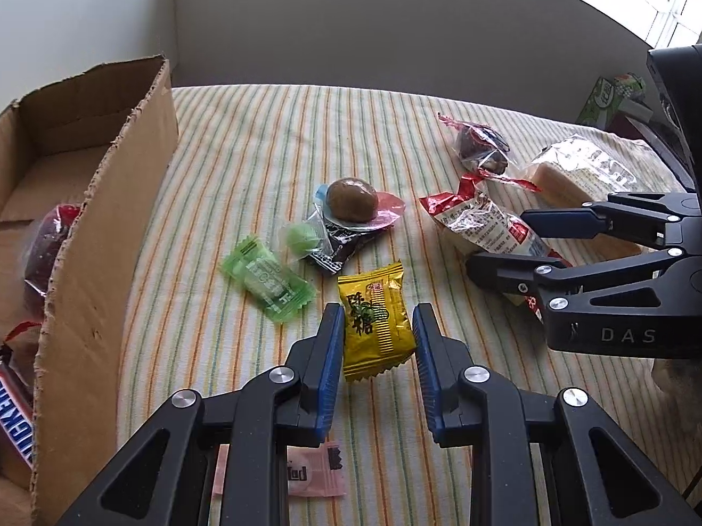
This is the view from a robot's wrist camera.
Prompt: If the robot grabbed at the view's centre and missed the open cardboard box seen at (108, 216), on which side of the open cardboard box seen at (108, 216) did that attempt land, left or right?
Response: Right.

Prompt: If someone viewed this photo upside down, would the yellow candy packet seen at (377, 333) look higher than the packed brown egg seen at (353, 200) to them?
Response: Yes.

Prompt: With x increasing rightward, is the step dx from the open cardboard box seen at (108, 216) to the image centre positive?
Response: Yes.

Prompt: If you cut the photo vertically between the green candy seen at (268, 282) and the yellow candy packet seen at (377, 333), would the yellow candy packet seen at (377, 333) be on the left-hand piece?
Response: No.

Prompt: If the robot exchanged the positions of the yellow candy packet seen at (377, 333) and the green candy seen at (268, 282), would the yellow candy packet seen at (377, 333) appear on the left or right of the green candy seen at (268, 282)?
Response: Left.

